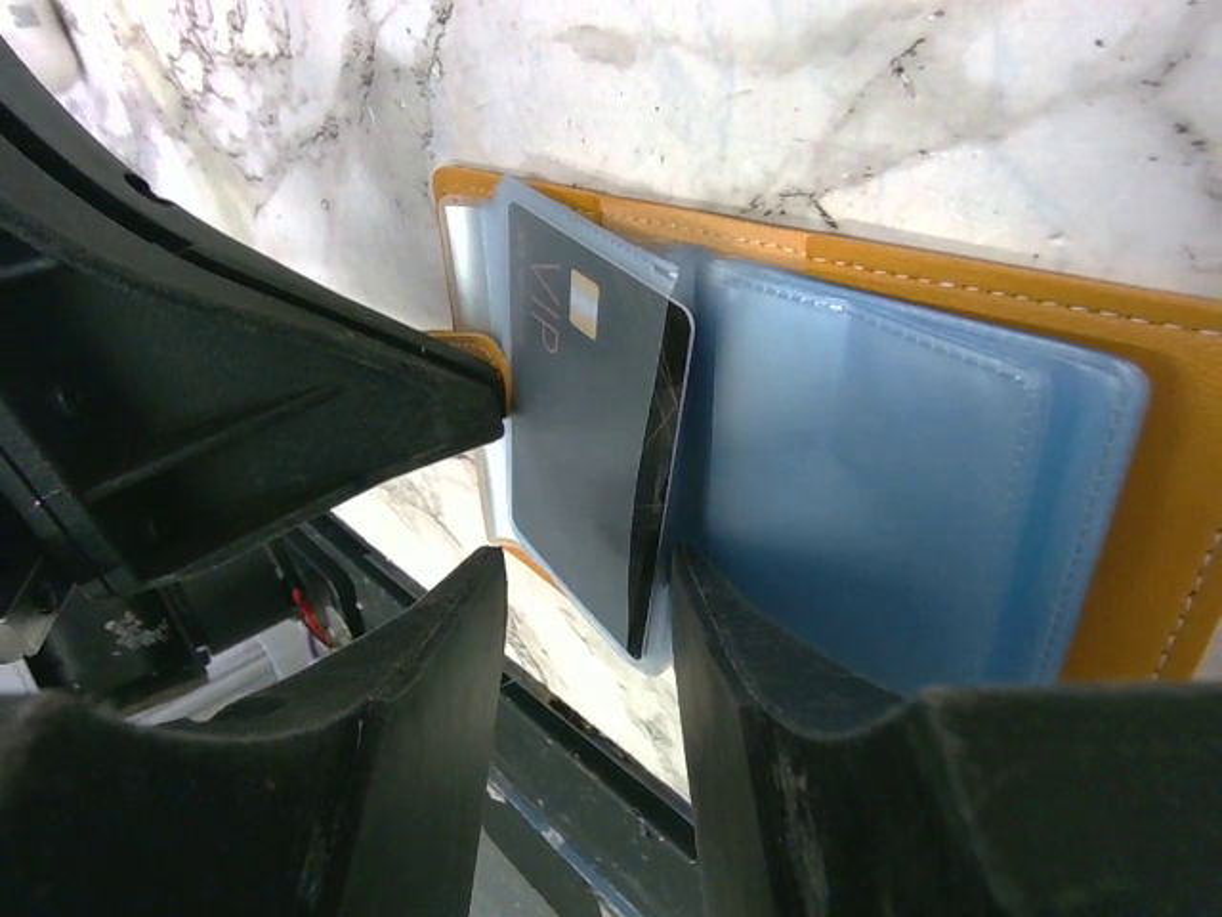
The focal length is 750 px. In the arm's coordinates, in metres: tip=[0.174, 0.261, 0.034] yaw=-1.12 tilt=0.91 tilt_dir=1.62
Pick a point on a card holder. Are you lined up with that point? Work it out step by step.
Card holder: pixel (1152, 610)
Where the gripper would land if it went straight down: (617, 544)
Gap right in the picture ≈ 0.084 m
Gap up in the picture ≈ 0.034 m (measured in the arm's xy plane; from this camera angle, the point appears below the landing spot)
Picture right, in the arm's axes = (cos(yaw), sin(yaw)) = (cos(-1.12), sin(-1.12)) = (0.436, -0.900)
Picture up, in the arm's axes = (-sin(yaw), cos(yaw)) = (0.900, 0.436)
Move = gap right × picture right + gap up × picture up = 0.084 × (0.436, -0.900) + 0.034 × (0.900, 0.436) = (0.067, -0.061) m
Target = tip + move = (0.174, 0.261) + (0.067, -0.061) = (0.241, 0.200) m
Distance to move = √(0.067² + (-0.061)²) = 0.091 m
Lined up (within 0.02 m)? 0.091 ≥ 0.02, so no
